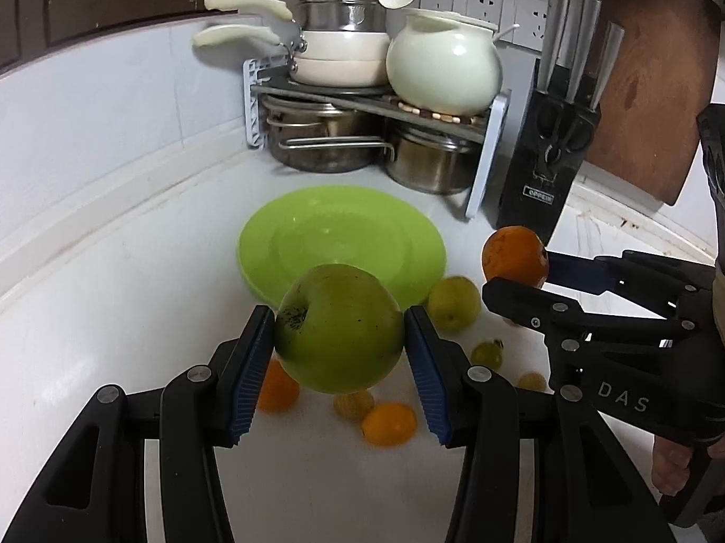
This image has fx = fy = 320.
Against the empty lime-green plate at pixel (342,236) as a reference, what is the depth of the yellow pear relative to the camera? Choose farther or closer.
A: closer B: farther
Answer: A
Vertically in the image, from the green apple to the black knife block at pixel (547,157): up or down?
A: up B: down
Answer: A
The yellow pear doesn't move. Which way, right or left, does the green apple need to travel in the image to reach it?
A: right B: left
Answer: A
